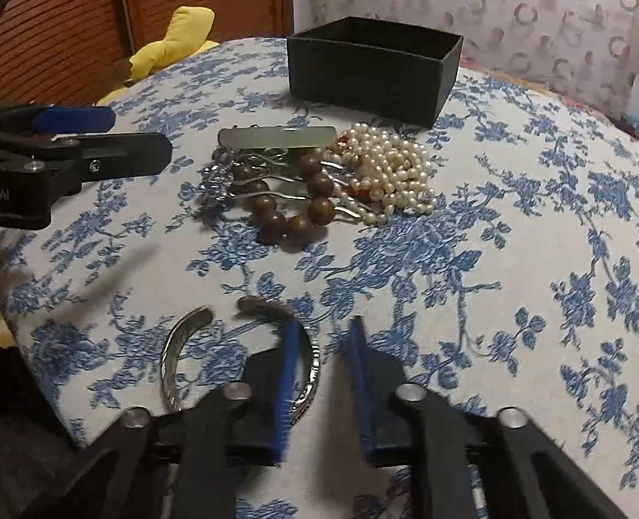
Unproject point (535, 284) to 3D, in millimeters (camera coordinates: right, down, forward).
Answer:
(107, 14, 142)

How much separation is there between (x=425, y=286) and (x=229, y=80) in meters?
0.297

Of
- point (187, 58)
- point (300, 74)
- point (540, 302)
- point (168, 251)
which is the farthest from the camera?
point (187, 58)

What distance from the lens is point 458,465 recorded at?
55 mm

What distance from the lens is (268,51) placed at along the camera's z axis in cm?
38.0

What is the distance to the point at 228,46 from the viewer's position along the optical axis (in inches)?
16.59

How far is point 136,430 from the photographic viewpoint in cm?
6.3

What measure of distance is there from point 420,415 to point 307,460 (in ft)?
0.169

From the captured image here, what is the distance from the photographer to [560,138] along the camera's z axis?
0.238 m

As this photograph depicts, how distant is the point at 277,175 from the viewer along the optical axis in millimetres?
176

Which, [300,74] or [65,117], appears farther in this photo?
[300,74]

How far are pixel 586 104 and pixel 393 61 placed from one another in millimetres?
2130

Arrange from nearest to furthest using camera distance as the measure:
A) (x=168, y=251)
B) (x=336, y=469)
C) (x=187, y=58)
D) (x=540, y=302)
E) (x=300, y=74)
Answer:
1. (x=336, y=469)
2. (x=540, y=302)
3. (x=168, y=251)
4. (x=300, y=74)
5. (x=187, y=58)

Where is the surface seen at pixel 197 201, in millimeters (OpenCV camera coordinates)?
(-72, -34, 186)

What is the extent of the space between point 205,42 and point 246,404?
815mm

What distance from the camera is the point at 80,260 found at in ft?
0.521

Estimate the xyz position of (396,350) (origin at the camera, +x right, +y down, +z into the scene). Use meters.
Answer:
(0.030, 0.036, 0.127)

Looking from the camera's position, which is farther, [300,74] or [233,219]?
[300,74]

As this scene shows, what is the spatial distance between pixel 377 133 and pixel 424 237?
0.298 ft

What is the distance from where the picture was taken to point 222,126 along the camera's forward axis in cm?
24.4

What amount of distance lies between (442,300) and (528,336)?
0.146ft

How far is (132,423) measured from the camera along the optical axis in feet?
0.213

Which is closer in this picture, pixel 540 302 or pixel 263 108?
pixel 540 302
